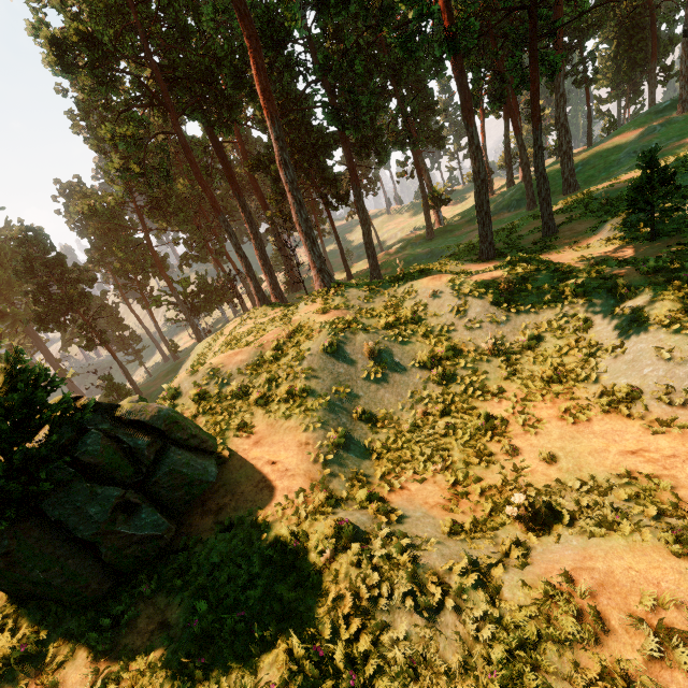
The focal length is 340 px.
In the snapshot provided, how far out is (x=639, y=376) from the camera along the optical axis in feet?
28.4

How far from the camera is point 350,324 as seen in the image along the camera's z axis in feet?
45.4

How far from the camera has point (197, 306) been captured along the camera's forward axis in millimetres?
53969

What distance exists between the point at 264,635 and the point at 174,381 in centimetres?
1059

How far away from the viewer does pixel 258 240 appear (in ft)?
106

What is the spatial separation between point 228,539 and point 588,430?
8.94 meters

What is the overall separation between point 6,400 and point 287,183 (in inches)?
523

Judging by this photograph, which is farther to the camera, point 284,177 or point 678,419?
point 284,177

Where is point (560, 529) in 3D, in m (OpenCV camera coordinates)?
(3.88, 3.32, 6.16)

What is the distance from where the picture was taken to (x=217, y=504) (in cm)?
893

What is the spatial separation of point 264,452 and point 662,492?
354 inches

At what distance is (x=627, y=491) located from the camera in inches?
247

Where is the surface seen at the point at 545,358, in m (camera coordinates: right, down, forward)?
(6.51, 0.47, 11.11)

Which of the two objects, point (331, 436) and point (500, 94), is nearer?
point (331, 436)

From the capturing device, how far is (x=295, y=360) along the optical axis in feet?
42.5

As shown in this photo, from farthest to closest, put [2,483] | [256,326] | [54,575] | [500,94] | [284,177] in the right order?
[500,94]
[256,326]
[284,177]
[54,575]
[2,483]

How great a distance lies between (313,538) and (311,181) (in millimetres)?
39672

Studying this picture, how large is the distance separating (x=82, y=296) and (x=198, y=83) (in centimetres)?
2885

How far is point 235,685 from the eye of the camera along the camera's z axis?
5.26 m

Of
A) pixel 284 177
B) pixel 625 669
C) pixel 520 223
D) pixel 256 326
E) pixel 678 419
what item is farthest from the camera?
pixel 520 223

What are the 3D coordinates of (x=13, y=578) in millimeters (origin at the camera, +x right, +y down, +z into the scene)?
(-6321, 4492, 6578)

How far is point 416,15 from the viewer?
43.1 feet

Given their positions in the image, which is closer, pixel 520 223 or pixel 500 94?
pixel 520 223
